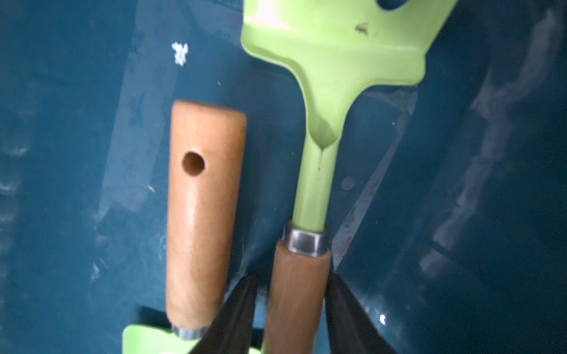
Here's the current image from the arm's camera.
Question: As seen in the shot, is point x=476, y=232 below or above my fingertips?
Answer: Above

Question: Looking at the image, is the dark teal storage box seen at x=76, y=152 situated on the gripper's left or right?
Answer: Left

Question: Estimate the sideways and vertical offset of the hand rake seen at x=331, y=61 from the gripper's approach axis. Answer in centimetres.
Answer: 1.6 centimetres right, 9.0 centimetres up

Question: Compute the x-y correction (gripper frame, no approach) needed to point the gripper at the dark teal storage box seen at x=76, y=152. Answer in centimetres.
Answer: 9.1 centimetres left, 5.8 centimetres up

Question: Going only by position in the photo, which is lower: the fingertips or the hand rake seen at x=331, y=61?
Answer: The fingertips

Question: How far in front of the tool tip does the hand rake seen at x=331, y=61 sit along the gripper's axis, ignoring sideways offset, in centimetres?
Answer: About 2.1 centimetres

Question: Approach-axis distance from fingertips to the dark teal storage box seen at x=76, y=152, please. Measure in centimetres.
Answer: About 1.7 centimetres

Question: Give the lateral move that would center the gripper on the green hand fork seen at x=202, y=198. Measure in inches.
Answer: 1.1 inches left

